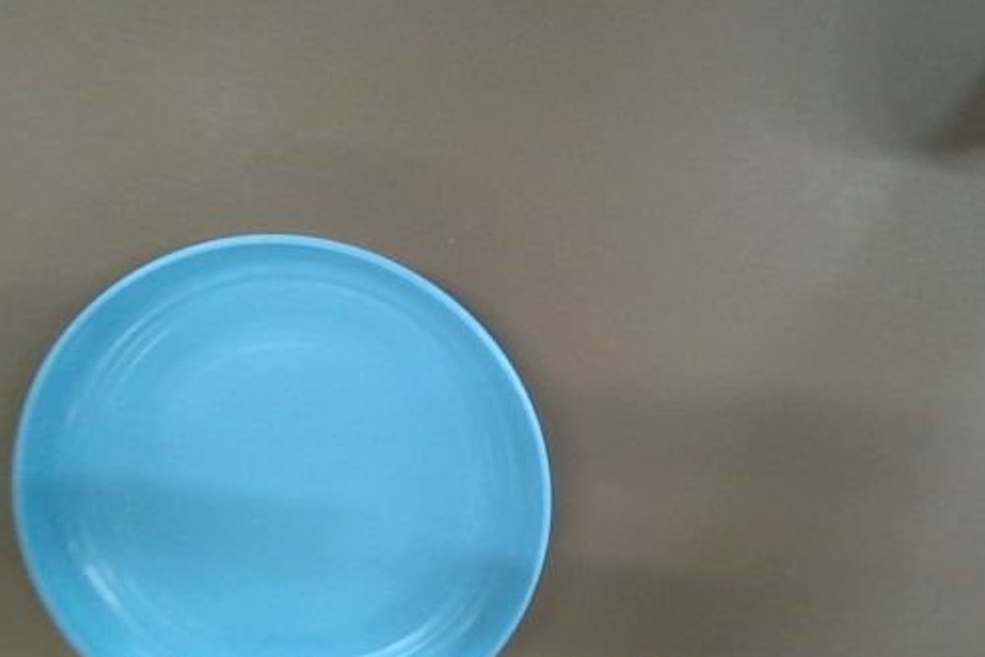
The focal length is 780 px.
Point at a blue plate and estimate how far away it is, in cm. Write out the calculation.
Location: (283, 517)
Edges: (51, 353), (515, 626)
Size in pixels = √((515 - 51)² + (626 - 353)²) = 538 px
Real size ≈ 20.1 cm
Depth = focal length × real size / size in pixels = 780 × 20.1 / 538 = 29.1 cm
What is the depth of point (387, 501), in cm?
30.5
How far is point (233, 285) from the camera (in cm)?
28.5
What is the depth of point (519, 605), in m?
0.302
